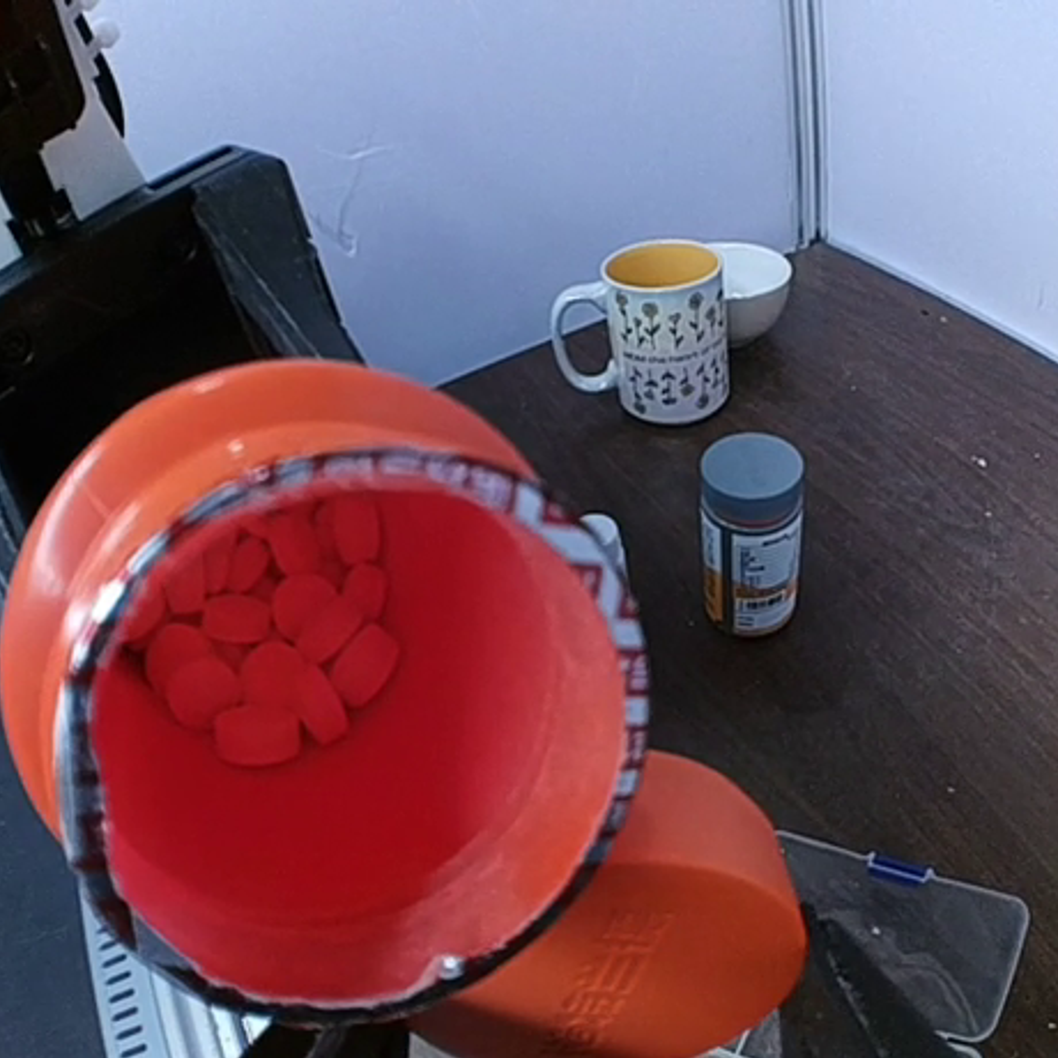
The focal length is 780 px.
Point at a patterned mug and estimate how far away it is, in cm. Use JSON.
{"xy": [654, 332], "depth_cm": 52.4}
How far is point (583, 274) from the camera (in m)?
0.753
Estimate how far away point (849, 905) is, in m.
0.316
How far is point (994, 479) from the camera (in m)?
0.497
